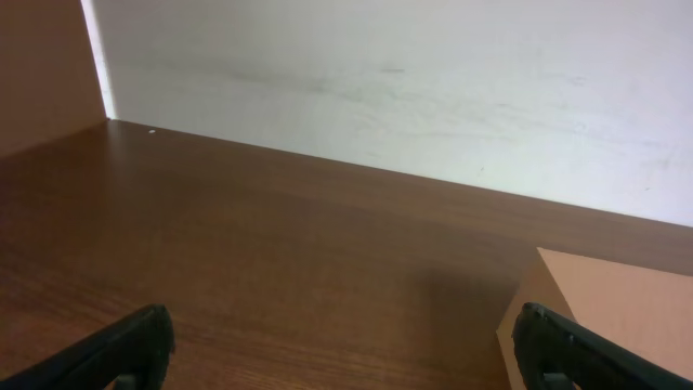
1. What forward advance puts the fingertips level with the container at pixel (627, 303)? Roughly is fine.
about 11 centimetres
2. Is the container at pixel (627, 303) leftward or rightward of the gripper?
right
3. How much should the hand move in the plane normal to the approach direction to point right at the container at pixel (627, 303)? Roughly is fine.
19 centimetres to the right, 10 centimetres down
